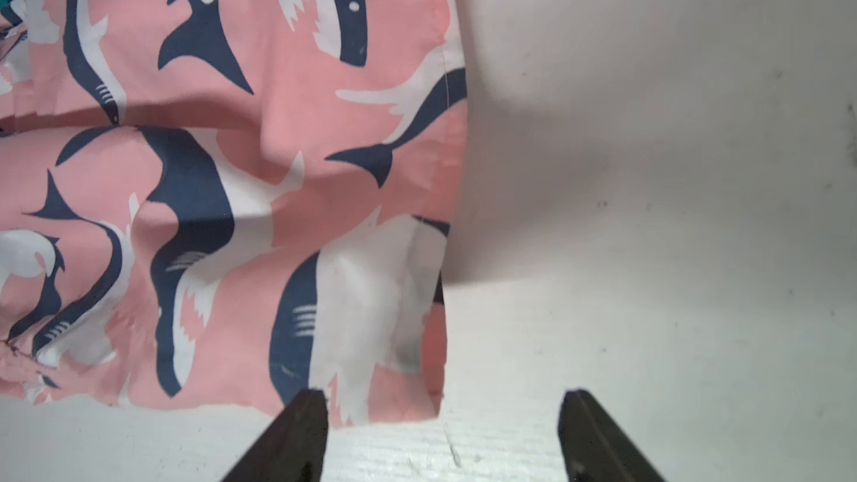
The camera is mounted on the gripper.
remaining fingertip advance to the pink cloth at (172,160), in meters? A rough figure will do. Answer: 0.11 m in the pointing direction.
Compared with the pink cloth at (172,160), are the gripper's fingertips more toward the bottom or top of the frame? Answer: The gripper's fingertips are closer to the bottom edge than the pink cloth at (172,160).
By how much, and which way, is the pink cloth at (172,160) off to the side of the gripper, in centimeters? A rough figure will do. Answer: 13 cm to the left, more or less.
